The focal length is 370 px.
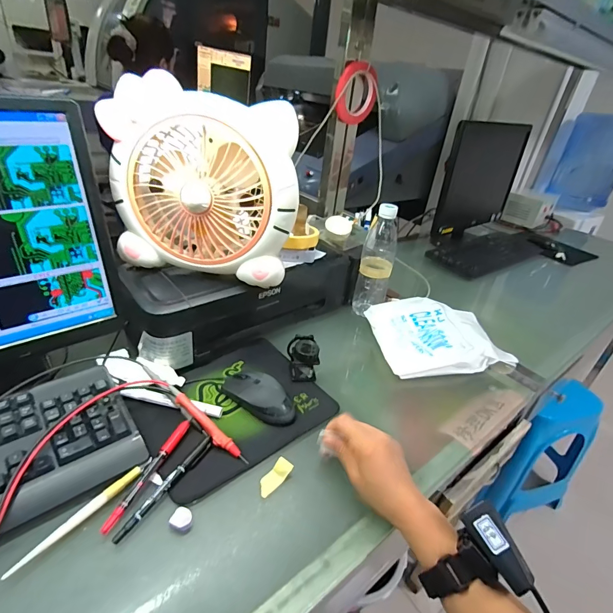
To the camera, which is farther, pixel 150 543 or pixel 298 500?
pixel 298 500

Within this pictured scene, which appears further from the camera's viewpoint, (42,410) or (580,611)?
(580,611)

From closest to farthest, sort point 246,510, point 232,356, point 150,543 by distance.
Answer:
point 150,543
point 246,510
point 232,356

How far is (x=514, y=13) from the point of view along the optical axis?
2.107 ft

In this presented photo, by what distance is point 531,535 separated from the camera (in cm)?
167.9

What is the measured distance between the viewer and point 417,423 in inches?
21.59

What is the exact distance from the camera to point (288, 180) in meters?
0.485

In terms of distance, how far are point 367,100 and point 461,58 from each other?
3.823ft

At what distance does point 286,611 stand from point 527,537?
189.8cm

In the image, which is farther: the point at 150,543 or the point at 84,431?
the point at 84,431

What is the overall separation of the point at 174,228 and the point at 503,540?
1.691ft

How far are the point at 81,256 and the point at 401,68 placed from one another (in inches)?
57.59

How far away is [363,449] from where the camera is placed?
1.305ft

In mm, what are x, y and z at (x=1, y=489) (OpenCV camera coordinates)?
(-300, 179, 360)

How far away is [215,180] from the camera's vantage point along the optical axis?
478mm

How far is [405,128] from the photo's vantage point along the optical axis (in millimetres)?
1409

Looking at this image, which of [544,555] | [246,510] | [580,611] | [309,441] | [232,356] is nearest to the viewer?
[246,510]

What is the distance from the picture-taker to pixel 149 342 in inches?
20.44

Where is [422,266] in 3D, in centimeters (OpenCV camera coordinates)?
(32.9, -11.5, 104.4)

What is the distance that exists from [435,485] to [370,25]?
82.1 cm

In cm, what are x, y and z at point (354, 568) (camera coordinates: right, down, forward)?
(4.8, 26.3, 36.7)

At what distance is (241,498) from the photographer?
16.03 inches

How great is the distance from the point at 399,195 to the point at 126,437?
1.468 meters
